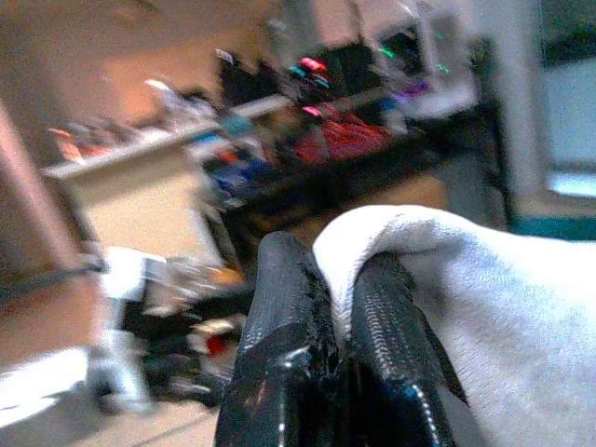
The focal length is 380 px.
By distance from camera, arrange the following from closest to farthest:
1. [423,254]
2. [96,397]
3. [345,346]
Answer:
[345,346]
[423,254]
[96,397]

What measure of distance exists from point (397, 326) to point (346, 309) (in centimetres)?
1.0

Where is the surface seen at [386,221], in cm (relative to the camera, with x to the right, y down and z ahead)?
(1.9, 0.0, 8.1)

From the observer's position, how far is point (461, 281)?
0.288ft

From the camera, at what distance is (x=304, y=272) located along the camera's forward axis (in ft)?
0.24

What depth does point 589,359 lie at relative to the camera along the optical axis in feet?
0.29

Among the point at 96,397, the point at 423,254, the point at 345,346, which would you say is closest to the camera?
the point at 345,346

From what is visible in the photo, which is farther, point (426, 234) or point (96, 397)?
point (96, 397)

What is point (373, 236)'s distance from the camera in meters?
0.08

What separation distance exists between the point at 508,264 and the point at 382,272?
0.04 meters

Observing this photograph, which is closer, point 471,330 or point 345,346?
point 345,346

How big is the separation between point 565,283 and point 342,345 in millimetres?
66

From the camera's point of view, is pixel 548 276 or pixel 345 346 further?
pixel 548 276

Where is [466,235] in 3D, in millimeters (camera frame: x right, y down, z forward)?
(39, 4, 87)

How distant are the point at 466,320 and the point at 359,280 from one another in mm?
34

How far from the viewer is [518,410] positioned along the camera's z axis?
0.09 meters

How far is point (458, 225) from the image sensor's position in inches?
3.42

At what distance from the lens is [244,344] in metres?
0.06

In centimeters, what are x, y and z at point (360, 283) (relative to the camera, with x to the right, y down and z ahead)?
(1.2, 1.2, 7.2)

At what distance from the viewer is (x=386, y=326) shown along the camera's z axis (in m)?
0.06

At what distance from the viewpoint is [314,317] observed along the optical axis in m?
0.06
